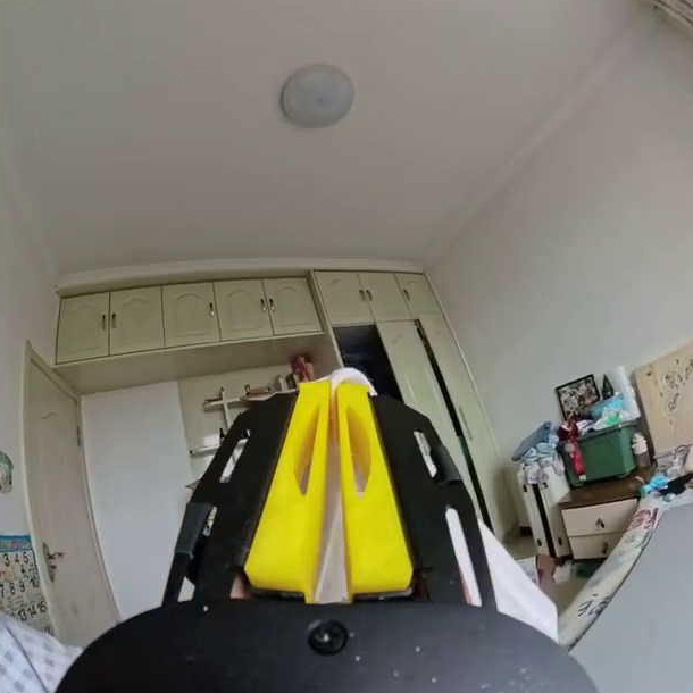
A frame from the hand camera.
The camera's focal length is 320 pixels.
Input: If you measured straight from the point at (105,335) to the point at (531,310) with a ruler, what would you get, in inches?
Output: Looks like 126.0 in.
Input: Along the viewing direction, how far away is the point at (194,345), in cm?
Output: I'd say 217.7 cm.
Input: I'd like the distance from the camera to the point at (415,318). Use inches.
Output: Depth: 120.5 in.
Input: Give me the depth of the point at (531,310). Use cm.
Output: The camera is 233.5 cm from the point at (531,310).
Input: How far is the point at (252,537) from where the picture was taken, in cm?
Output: 6.1 cm.
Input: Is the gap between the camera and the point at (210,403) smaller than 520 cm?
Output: Yes.
